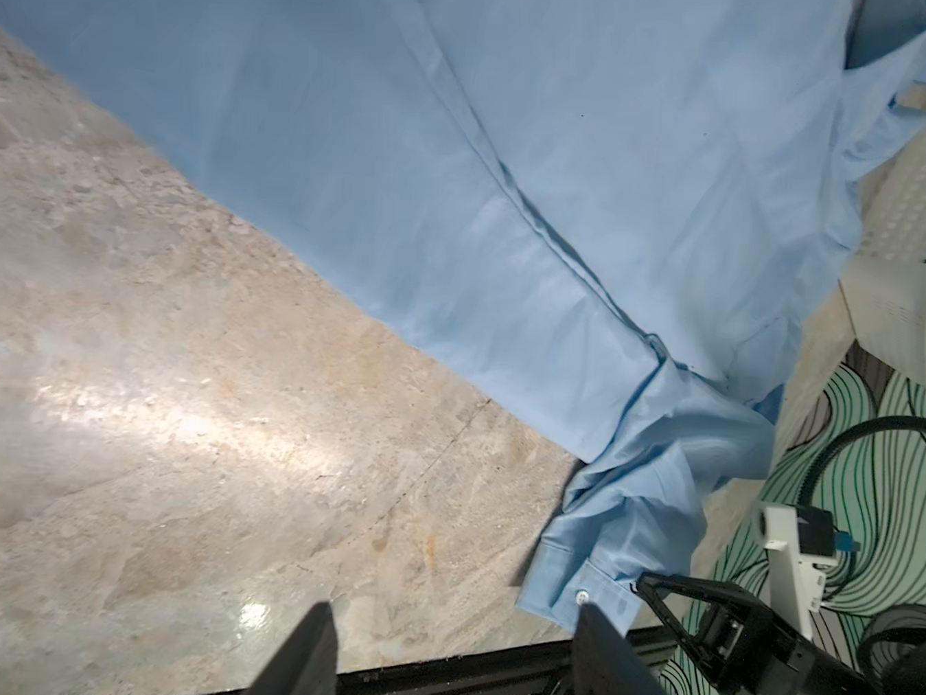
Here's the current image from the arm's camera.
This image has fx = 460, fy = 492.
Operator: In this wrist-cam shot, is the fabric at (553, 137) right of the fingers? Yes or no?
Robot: Yes.
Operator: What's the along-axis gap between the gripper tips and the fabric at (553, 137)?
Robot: Roughly 198 millimeters.
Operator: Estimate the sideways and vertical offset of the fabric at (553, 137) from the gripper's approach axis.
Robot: 54 millimeters right, then 77 millimeters up.
